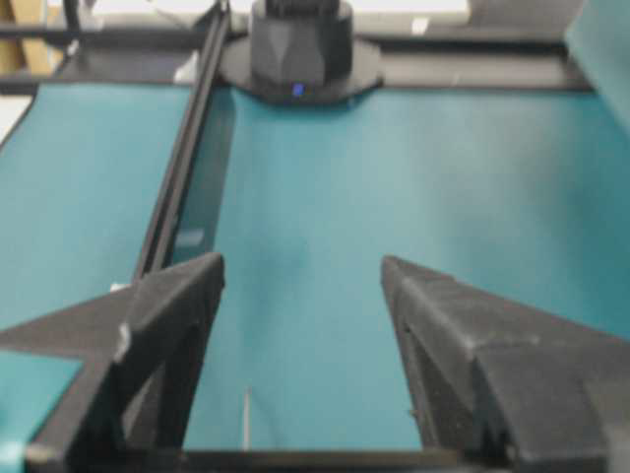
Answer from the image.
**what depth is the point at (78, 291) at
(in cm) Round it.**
50 cm

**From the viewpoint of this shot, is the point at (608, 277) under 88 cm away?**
yes

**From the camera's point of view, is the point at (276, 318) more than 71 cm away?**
no

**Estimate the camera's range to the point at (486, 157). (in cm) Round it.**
68 cm

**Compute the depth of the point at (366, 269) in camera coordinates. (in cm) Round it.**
53 cm

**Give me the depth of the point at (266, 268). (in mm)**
526 mm

